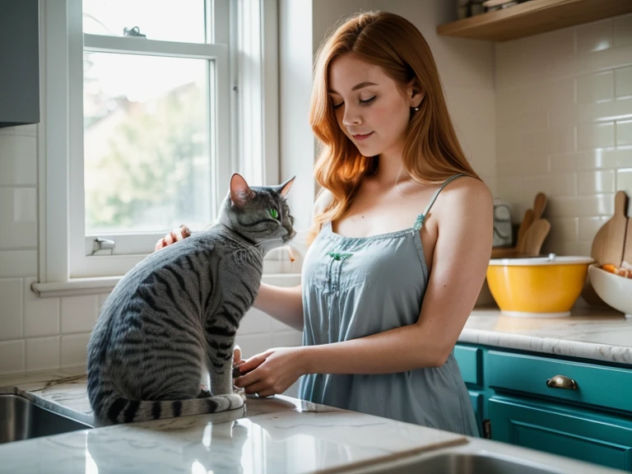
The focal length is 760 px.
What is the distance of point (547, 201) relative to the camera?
2.78 m

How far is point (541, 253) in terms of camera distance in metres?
2.79

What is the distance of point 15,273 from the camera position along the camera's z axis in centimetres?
202

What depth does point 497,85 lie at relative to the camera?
2965mm

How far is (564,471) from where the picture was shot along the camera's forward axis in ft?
3.08

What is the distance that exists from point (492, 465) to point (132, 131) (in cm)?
177

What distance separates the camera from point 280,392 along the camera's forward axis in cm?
144

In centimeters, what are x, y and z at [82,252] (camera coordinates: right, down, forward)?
(-70, 5, 227)

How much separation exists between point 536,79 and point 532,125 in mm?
169

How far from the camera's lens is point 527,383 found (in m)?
2.05

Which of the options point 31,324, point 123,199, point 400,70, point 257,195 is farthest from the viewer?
point 123,199

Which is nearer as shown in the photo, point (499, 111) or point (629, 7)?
point (629, 7)

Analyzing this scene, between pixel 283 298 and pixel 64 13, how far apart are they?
1.05m

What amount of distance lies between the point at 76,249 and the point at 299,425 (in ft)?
4.29

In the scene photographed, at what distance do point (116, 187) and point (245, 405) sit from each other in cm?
126

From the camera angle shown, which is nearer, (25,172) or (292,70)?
(25,172)

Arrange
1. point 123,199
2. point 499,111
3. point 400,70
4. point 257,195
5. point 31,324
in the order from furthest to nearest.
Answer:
point 499,111 → point 123,199 → point 31,324 → point 400,70 → point 257,195

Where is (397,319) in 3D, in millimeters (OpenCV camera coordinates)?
(176, 180, 1647)

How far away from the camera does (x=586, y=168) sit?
104 inches

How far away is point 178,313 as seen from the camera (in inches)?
48.3

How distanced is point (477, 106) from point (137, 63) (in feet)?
4.21

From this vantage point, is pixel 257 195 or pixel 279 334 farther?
pixel 279 334

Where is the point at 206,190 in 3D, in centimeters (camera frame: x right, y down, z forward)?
(-38, -16, 261)
